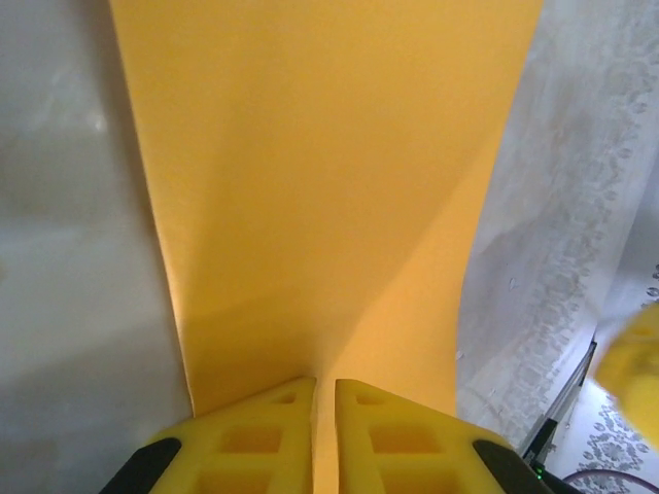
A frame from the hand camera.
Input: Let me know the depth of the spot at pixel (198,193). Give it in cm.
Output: 5.9 cm
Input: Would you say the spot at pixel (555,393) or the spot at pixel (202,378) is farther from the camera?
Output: The spot at pixel (555,393)
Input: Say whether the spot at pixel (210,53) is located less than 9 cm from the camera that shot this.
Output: Yep
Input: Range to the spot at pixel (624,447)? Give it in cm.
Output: 61.2 cm
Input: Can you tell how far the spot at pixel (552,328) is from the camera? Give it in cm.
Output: 30.6 cm
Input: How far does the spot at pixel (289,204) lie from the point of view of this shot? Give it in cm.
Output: 7.3 cm
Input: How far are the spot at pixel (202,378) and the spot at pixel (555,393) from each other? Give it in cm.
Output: 48.0 cm
